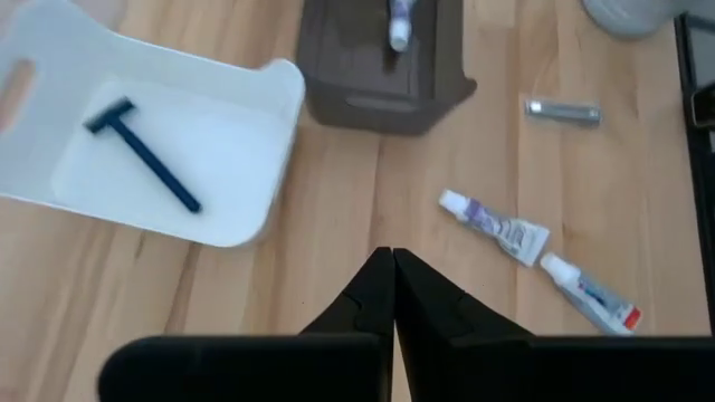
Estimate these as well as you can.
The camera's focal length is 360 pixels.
I want to know how far the spot at (470, 195) is from the camera. In inches, please.
13.0

Calculate the distance from the spot at (209, 91) to the razor at (160, 169). In inches, please.
3.1

Give me the range from the camera to the razor at (160, 169). In inches, please.
11.3

Need the closer of the spot at (192, 26) and the spot at (183, 309) to the camera.
spot at (183, 309)

How far does the camera sit from the spot at (24, 131) in inches?
10.2

